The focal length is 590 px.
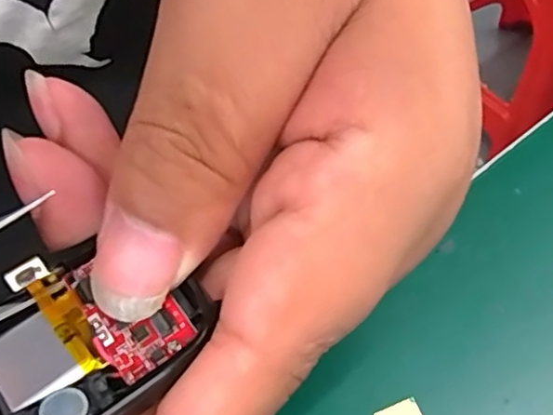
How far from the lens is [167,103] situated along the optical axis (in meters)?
0.10

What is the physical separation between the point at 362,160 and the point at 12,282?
0.07 metres

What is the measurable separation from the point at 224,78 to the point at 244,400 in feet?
0.17

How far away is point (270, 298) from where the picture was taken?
0.09 meters

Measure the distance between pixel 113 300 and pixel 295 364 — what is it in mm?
35

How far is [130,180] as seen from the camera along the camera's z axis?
4.17 inches

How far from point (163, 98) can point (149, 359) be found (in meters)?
0.04

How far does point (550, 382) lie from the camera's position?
0.20 meters

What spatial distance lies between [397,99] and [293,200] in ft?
0.08

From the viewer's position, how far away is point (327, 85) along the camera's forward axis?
0.323ft

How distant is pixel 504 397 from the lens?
0.19 m

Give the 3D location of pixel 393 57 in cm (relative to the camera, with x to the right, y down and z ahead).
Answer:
(1.9, -2.4, 9.6)

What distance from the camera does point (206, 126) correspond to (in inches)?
3.90

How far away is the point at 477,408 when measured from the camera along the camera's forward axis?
0.19 metres

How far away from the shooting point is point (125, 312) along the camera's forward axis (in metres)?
0.11

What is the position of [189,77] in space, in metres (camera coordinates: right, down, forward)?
(-0.013, -0.020, 0.097)

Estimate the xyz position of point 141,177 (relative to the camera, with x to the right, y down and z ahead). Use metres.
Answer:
(-0.022, -0.005, 0.105)

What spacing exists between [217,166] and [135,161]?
1.4cm
